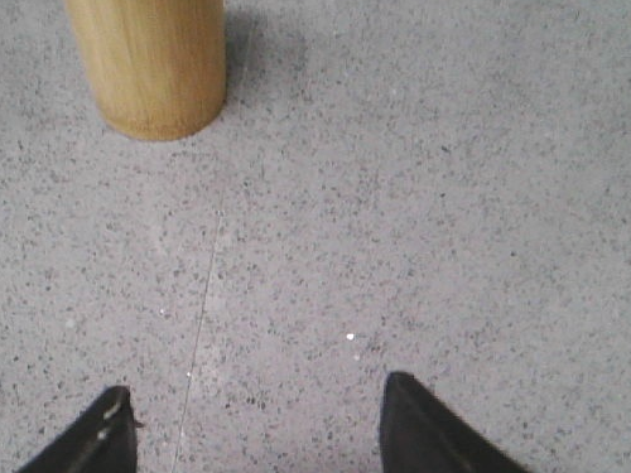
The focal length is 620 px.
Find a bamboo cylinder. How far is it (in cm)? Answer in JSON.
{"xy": [144, 47], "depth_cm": 29.7}
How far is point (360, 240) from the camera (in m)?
0.32
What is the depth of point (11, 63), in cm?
38.8
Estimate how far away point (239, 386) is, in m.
0.28
